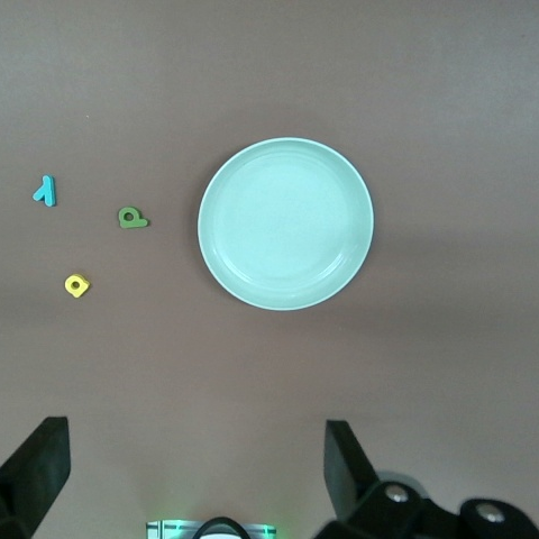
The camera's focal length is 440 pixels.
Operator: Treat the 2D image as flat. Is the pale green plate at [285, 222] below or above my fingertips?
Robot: above
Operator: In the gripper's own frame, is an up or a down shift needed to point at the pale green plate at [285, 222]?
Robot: up
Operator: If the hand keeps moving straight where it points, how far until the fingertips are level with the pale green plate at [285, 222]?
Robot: 14.1 in
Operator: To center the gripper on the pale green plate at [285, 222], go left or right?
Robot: right
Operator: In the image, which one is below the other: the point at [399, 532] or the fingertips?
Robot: the point at [399, 532]
